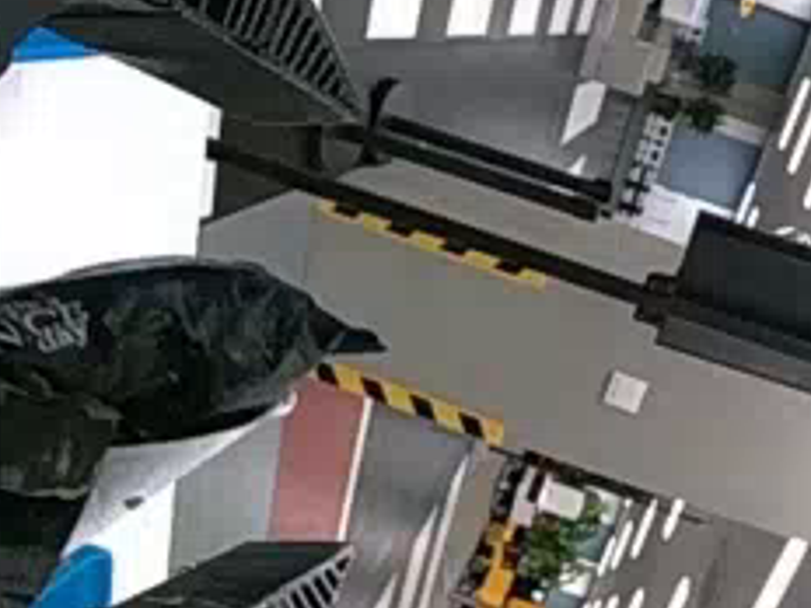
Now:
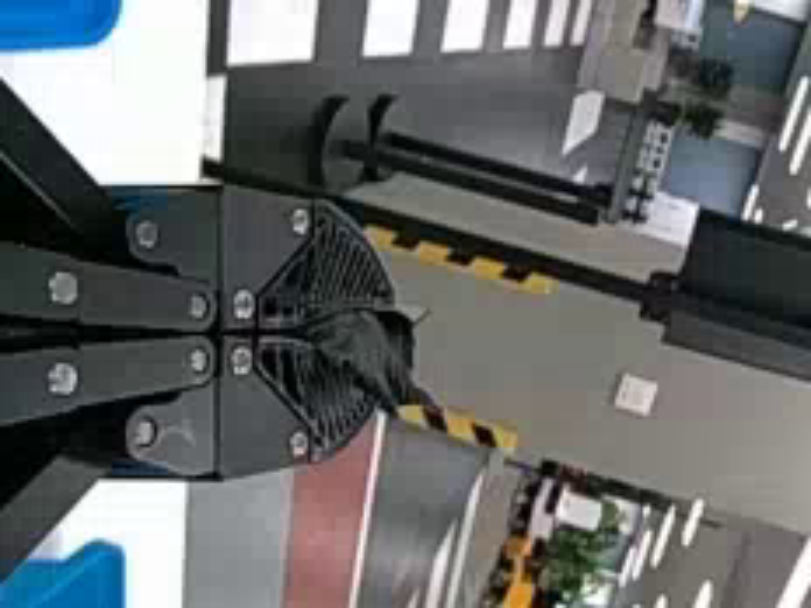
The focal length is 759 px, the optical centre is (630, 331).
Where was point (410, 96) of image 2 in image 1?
[412, 80]
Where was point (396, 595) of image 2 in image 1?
[375, 578]
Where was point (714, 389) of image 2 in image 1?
[704, 391]
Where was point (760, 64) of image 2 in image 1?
[763, 62]
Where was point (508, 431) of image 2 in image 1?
[495, 423]
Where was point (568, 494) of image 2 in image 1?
[550, 483]
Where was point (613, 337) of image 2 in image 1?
[605, 335]
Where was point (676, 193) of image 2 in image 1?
[673, 187]
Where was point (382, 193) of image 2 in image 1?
[379, 178]
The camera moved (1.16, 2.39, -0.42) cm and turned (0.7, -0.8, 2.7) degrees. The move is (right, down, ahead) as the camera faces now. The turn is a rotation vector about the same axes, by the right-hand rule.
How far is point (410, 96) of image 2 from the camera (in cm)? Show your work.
Match in image 1: (412, 80)
Lens distortion: small
With the camera's turn undone = (412, 80) rotated by (-0.7, 0.8, -2.7) degrees = (413, 101)
Disparity in y = 101 − 96 = 5 px, too small to triangulate
Depth ≈ 293.5 cm
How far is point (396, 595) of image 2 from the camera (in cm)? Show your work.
Match in image 1: (375, 578)
Lens distortion: small
With the camera's turn undone = (375, 578) rotated by (-0.7, 0.8, -2.7) degrees = (398, 599)
Disparity in y = 599 − 595 = 4 px, too small to triangulate
Depth ≈ 507.6 cm
